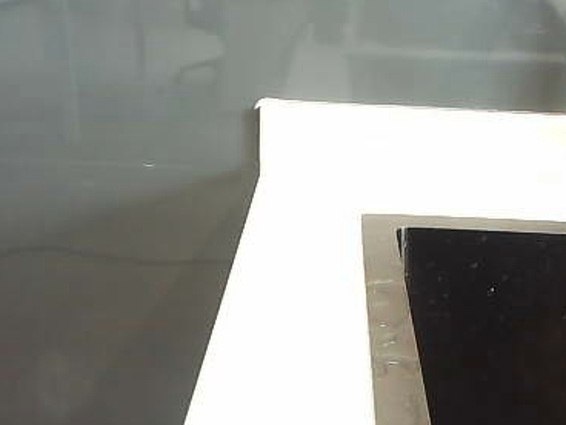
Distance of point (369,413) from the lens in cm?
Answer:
32.0 centimetres
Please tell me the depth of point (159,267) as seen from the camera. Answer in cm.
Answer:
69.9 centimetres
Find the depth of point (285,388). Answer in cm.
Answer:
33.9 centimetres
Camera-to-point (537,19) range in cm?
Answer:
58.1 centimetres
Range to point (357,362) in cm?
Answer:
35.7 centimetres
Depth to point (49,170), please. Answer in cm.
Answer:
66.4 centimetres
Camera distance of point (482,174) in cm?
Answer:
61.4 centimetres
